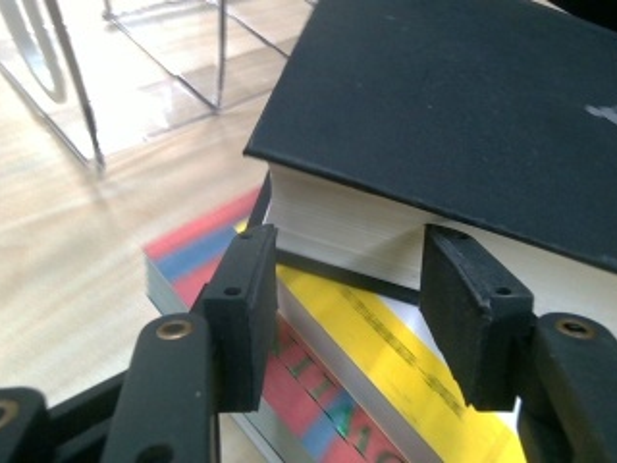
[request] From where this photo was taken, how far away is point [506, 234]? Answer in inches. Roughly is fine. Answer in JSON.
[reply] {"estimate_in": 4}
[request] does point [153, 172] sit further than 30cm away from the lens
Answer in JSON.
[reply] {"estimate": false}
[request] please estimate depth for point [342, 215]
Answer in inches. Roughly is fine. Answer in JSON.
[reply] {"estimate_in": 4}
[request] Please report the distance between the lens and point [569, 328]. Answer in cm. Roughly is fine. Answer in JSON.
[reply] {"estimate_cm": 7}
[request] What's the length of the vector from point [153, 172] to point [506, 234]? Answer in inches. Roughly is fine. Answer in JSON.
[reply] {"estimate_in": 7}
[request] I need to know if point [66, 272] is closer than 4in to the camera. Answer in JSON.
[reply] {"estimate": false}
